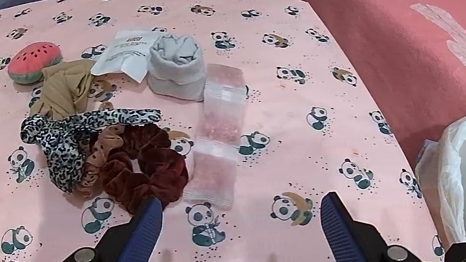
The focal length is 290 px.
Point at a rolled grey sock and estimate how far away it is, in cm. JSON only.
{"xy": [176, 68], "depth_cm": 24.3}
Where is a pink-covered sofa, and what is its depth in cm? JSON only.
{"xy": [425, 43], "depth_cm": 39.8}
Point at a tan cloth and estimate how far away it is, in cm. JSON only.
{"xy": [67, 94], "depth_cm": 22.0}
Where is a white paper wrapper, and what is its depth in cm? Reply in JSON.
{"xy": [125, 54], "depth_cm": 26.1}
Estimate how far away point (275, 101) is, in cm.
29.9
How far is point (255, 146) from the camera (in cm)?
26.0
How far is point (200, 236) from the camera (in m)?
0.20
